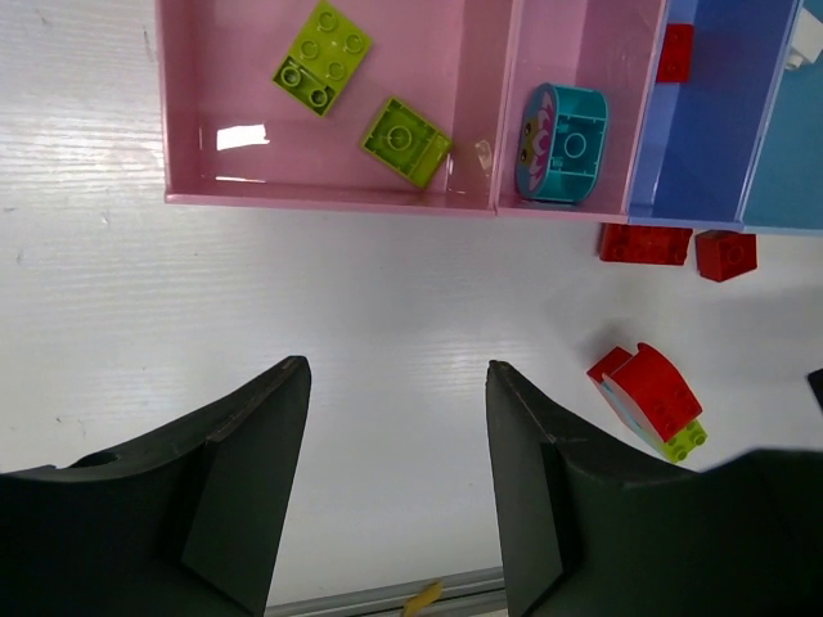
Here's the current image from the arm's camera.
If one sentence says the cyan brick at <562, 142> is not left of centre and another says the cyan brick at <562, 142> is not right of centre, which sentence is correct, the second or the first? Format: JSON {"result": "the first"}
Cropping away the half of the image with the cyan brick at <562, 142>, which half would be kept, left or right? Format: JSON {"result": "left"}
